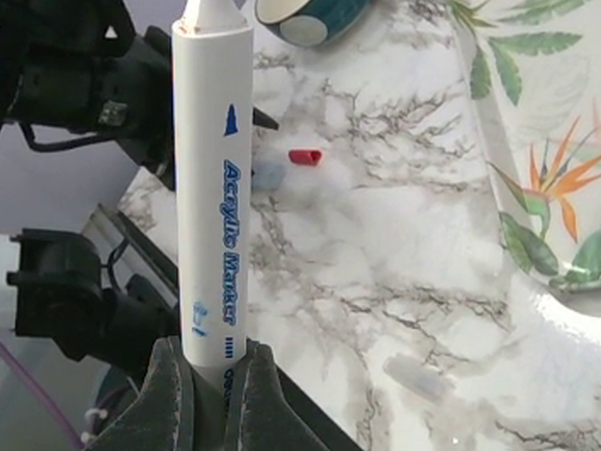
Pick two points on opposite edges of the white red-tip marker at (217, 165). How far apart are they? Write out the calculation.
Real size: about 1.2 cm
Endpoints: (177, 165), (250, 165)
Size in the image = 250 - 177 = 73 px
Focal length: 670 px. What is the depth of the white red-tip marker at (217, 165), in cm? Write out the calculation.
Distance = focal length * real size / size in the image = 670 * 1.2 / 73 = 11.0 cm
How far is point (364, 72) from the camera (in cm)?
56.1
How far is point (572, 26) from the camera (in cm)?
41.2
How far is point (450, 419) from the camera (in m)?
0.368
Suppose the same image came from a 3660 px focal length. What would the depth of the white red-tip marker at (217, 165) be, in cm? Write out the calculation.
Distance = focal length * real size / size in the image = 3660 * 1.2 / 73 = 60.2 cm
